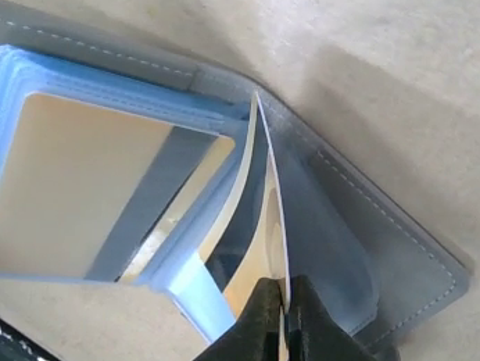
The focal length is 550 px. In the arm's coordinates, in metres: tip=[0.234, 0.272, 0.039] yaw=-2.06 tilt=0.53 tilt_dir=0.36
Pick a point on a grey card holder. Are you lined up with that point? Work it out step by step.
Grey card holder: pixel (405, 275)
Spot straight below the gripper: (320, 238)
Error right in the picture ≈ 0.027 m
Error up in the picture ≈ -0.008 m
Picture right, in the arm's axes = (cos(yaw), sin(yaw)) = (cos(-2.06), sin(-2.06)) = (-0.470, -0.883)
Picture up, in the arm's axes = (-sin(yaw), cos(yaw)) = (0.883, -0.470)
Move = error right × picture right + error up × picture up = 0.027 × (-0.470, -0.883) + (-0.008) × (0.883, -0.470) = (-0.020, -0.020) m
New position = tip + move = (0.234, 0.272) + (-0.020, -0.020) = (0.214, 0.252) m
Length of the move = √((-0.020)² + (-0.020)²) = 0.028 m
Lined up (within 0.02 m)? 0.028 ≥ 0.02, so no
